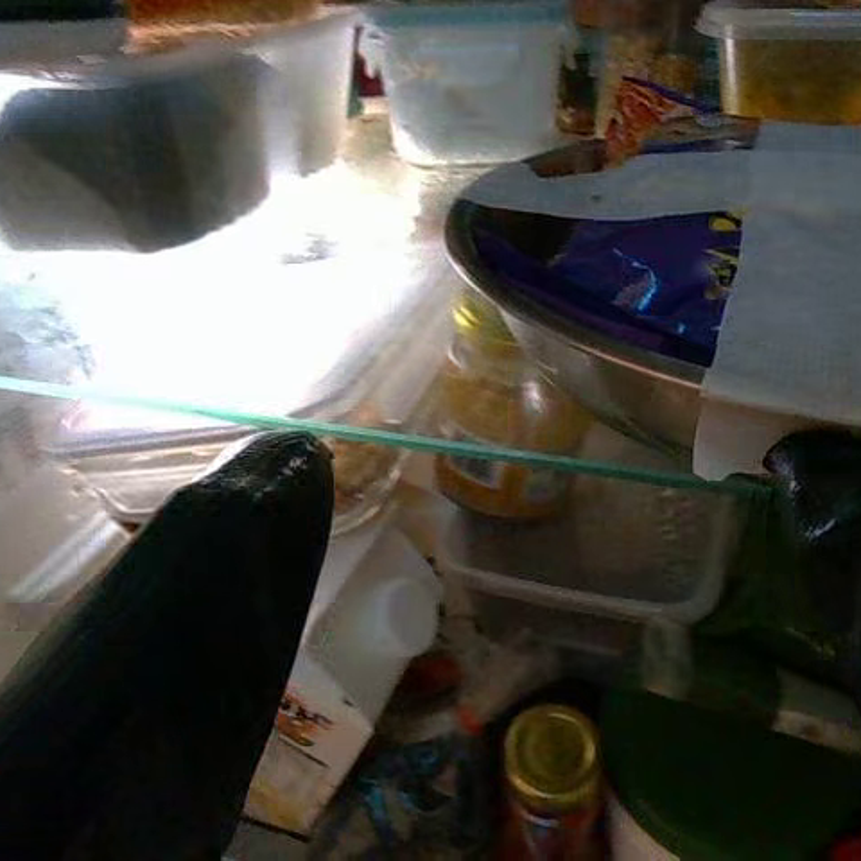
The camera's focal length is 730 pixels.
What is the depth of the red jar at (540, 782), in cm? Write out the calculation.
Real size ≈ 3.7 cm
Opposite edges: (503, 782), (603, 782)
Apparent size = 603 − 503 = 100 px
Depth = focal length × real size / apparent size = 730 × 3.7 / 100 = 27.0 cm
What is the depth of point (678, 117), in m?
0.20
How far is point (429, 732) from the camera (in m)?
0.29
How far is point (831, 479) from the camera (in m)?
0.09
